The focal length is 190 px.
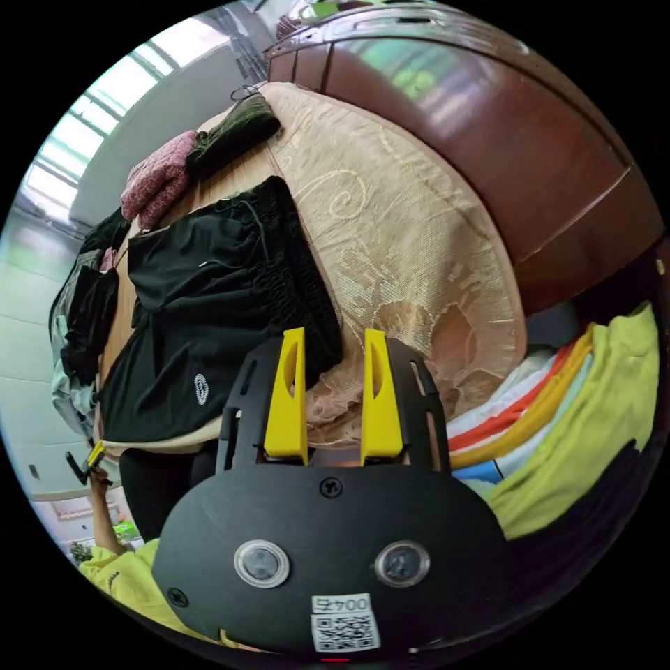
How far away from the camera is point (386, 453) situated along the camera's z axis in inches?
2.38

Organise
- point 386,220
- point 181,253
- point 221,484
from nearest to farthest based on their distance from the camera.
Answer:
point 221,484
point 386,220
point 181,253

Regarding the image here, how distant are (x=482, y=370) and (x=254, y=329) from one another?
0.322m

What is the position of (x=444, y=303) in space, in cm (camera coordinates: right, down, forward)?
(11.1, -3.7, 17.8)

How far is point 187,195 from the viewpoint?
450 mm

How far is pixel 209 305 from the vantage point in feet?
0.955

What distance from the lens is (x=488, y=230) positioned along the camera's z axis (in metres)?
0.151

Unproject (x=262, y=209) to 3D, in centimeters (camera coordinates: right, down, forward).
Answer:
(-13.1, -23.9, 29.6)

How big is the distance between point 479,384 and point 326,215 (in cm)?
34.0

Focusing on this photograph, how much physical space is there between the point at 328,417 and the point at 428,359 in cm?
17.0

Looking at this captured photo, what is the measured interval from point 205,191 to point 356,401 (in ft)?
2.365

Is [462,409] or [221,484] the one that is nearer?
[221,484]

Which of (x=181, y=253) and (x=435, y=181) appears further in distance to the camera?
(x=181, y=253)

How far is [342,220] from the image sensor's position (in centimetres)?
26.1

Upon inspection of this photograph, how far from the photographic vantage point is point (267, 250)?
266 mm

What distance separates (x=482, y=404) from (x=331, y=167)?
0.443m

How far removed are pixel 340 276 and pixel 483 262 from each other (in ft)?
0.590

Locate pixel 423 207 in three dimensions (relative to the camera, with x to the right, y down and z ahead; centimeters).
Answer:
(9.6, -14.3, 17.0)

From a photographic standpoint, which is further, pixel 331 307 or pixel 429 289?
pixel 331 307

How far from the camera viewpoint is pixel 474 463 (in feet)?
0.366

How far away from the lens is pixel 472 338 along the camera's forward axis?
200 millimetres

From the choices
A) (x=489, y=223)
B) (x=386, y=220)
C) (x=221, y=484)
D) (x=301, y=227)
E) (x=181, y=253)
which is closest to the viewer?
(x=221, y=484)

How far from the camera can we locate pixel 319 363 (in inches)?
8.76
